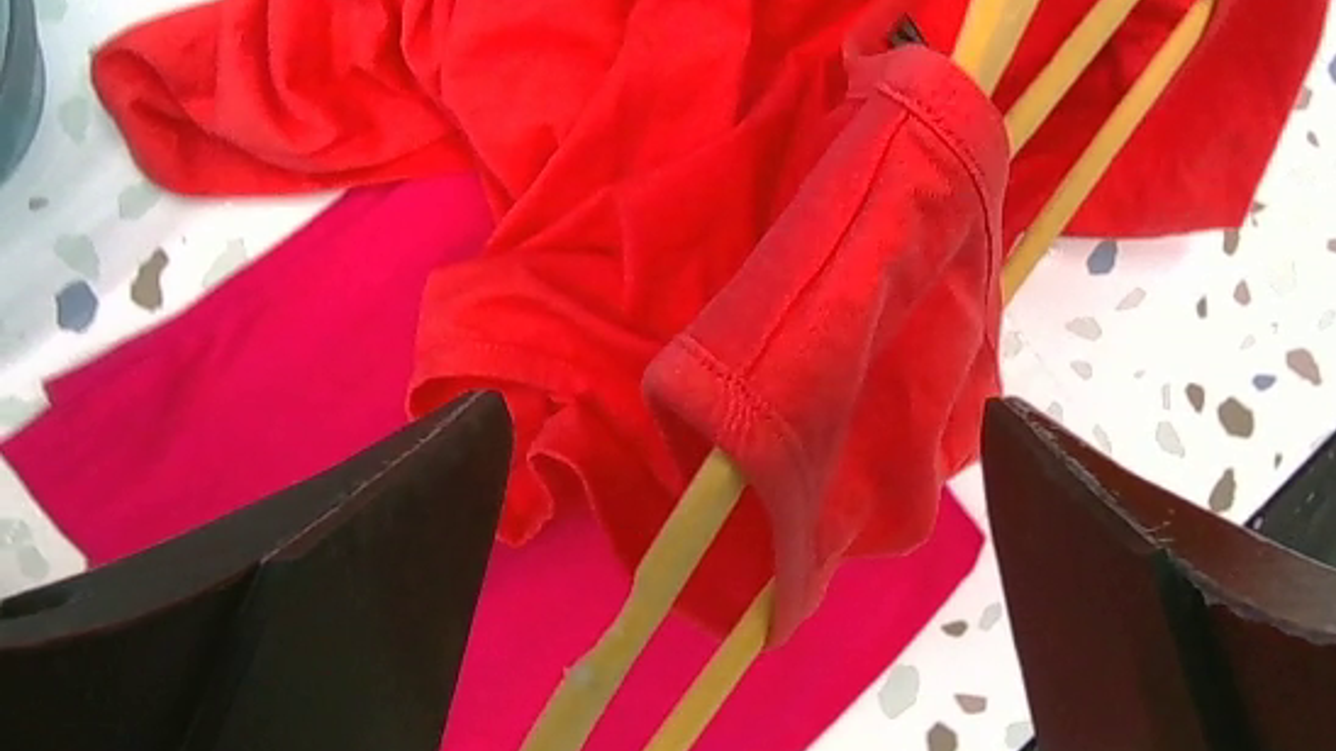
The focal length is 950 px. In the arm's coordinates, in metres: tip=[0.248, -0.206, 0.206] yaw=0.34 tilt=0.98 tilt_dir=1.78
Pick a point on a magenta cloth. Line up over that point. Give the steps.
Magenta cloth: at (284, 369)
Where the gripper would land: (743, 410)
Gap right in the image ≈ -0.116 m
Gap up in the image ≈ 0.005 m
Image right, in the arm's axes = (cos(yaw), sin(yaw)) = (cos(0.34), sin(0.34)) = (0.943, 0.333)
Image up, in the arm's axes = (-sin(yaw), cos(yaw)) = (-0.333, 0.943)
Move = gap right × image right + gap up × image up = -0.116 × (0.943, 0.333) + 0.005 × (-0.333, 0.943) = (-0.111, -0.034) m
Target = tip + move = (0.248, -0.206) + (-0.111, -0.034) = (0.137, -0.240) m
Length of the move = √((-0.111)² + (-0.034)²) = 0.116 m
Already lined up (within 0.02 m)? 0.116 ≥ 0.02, so no
